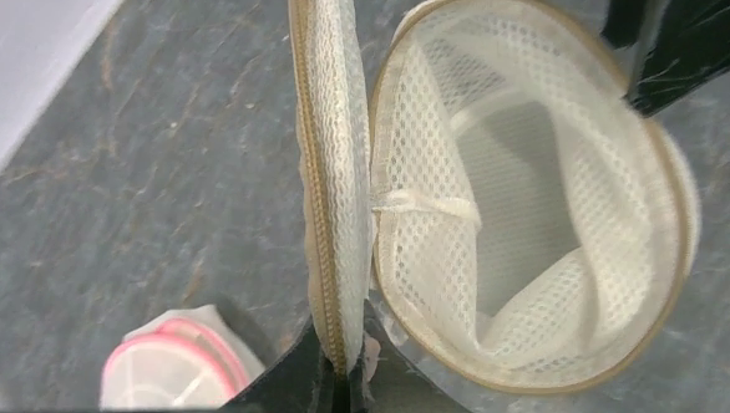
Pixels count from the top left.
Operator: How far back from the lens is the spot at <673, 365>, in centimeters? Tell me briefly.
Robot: Looking through the camera, the spot at <673, 365> is about 27.9 cm away.
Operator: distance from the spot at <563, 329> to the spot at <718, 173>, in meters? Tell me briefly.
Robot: Straight-line distance, the spot at <563, 329> to the spot at <718, 173>: 0.130 m.
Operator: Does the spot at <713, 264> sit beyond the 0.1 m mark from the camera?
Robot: yes
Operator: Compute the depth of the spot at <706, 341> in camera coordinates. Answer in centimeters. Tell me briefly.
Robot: In camera coordinates, the spot at <706, 341> has a depth of 27.5 cm.
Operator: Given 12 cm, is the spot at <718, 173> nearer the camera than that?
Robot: no
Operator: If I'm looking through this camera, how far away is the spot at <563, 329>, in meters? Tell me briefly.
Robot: From the viewpoint of this photo, the spot at <563, 329> is 0.242 m away.
